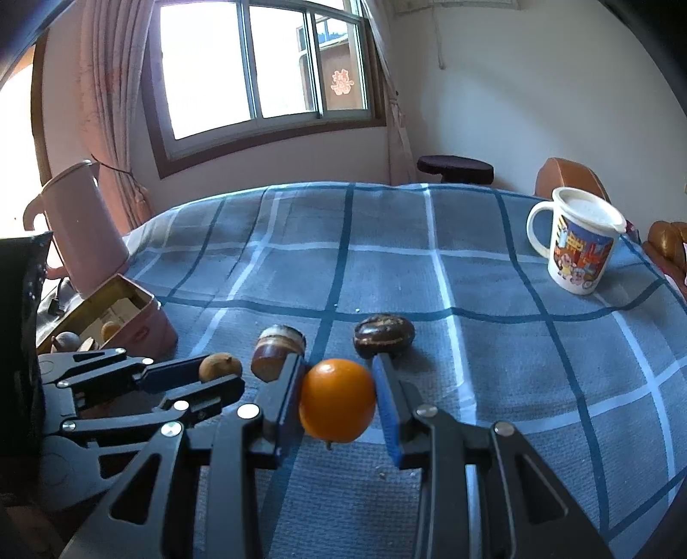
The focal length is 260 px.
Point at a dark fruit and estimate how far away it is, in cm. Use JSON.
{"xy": [390, 334], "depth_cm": 16.7}
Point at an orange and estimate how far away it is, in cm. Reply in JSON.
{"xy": [337, 393], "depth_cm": 10.3}
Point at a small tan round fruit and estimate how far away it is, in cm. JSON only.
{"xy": [215, 365], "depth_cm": 14.4}
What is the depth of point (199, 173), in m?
1.043
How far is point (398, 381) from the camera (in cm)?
9.6
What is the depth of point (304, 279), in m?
0.268
